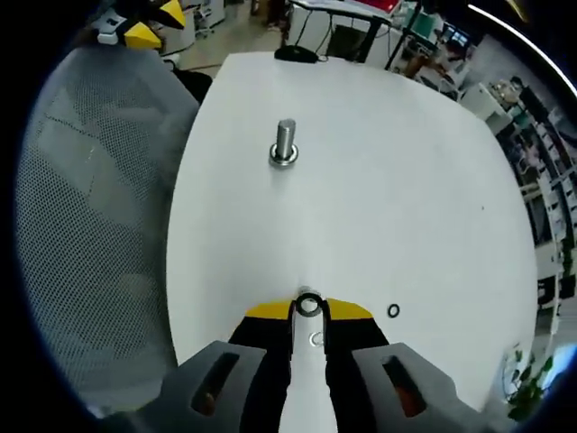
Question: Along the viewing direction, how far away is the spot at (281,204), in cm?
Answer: 22.9

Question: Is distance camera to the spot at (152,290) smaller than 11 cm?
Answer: nope

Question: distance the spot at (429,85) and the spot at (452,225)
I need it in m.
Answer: 2.360

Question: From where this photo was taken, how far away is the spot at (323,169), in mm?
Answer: 257

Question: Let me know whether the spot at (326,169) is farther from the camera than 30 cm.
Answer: nope

